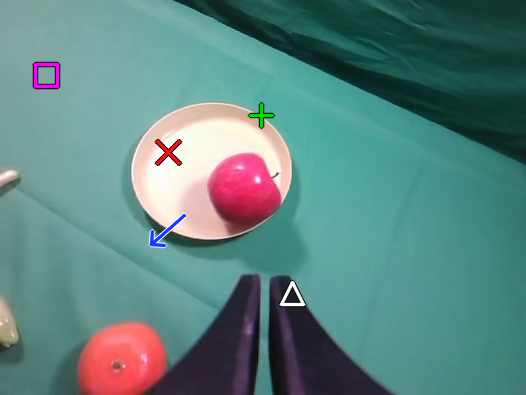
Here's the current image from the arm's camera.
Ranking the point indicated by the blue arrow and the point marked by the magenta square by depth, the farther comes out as the point marked by the magenta square.
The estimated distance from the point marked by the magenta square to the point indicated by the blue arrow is 0.29 meters.
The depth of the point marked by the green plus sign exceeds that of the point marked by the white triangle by 0.43 meters.
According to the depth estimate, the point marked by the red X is 0.50 meters from the camera.
